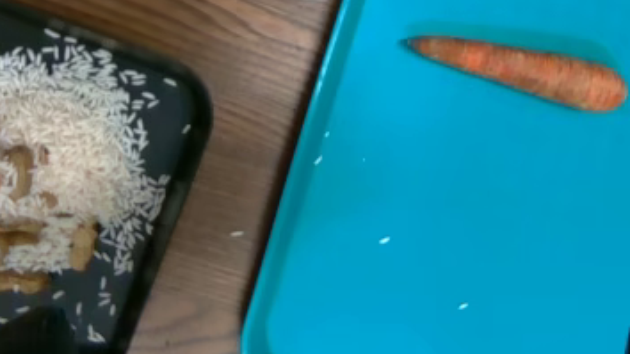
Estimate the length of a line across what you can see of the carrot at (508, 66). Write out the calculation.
True span ≈ 12.5 cm
Opposite edges: (406, 41), (625, 95)
Apparent span = √((625 - 406)² + (95 - 41)²) = 226 px
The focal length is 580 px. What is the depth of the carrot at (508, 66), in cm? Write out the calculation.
Distance = focal length × true span / apparent span = 580 × 12.5 / 226 = 32.1 cm
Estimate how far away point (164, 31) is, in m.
0.290
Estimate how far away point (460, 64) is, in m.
0.306
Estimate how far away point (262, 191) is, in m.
0.310
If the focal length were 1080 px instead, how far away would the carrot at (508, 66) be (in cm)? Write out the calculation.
Distance = focal length × true span / apparent span = 1080 × 12.5 / 226 = 59.7 cm
